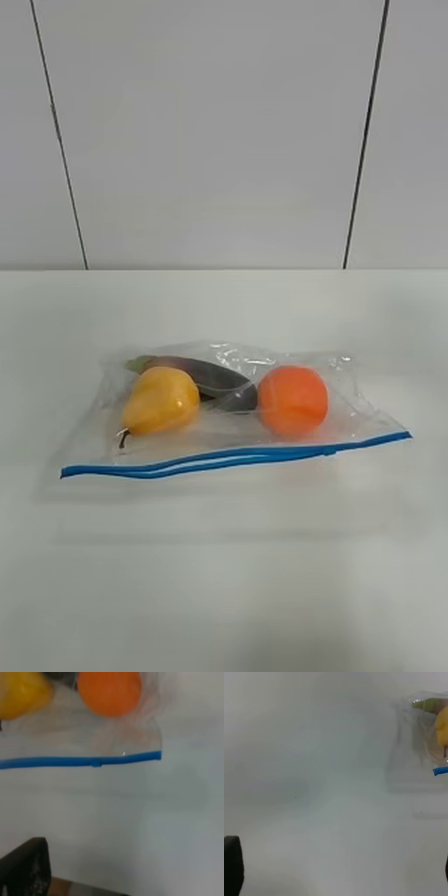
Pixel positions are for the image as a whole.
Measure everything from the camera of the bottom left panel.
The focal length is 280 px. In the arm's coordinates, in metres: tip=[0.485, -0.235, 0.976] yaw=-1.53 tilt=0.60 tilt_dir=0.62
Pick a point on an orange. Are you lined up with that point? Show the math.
Orange: at (110, 690)
Where the gripper would land, going straight down: (217, 826)
Gap right in the image ~ -0.113 m
Gap up in the image ~ 0.161 m
Image right, in the arm's axes = (cos(yaw), sin(yaw)) = (cos(-1.53), sin(-1.53)) = (0.041, -0.999)
Image up, in the arm's axes = (-sin(yaw), cos(yaw)) = (0.999, 0.041)
Move = gap right * image right + gap up * image up = -0.113 * (0.041, -0.999) + 0.161 * (0.999, 0.041) = (0.156, 0.119) m
Goal = tip + move = (0.485, -0.235) + (0.156, 0.119) = (0.641, -0.116) m
Length of the move = sqrt(0.156**2 + 0.119**2) = 0.196 m
Lined up (within 0.02 m)? 0.196 >= 0.02, so no
